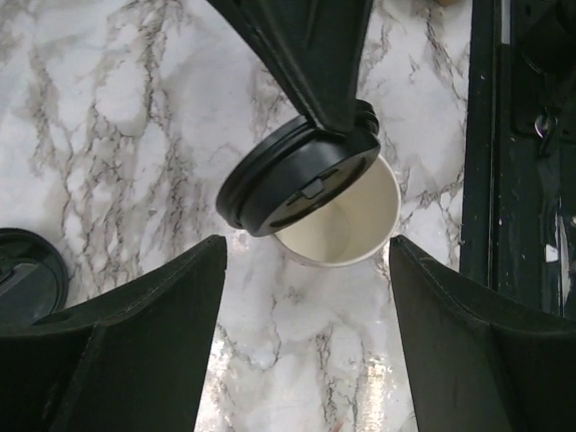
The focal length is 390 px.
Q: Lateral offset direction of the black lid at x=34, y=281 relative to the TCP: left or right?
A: Easy: left.
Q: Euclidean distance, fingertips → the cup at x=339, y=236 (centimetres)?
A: Looks like 20.3 centimetres.
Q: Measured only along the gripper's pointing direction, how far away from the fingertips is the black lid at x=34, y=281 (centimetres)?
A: It's 6.4 centimetres.
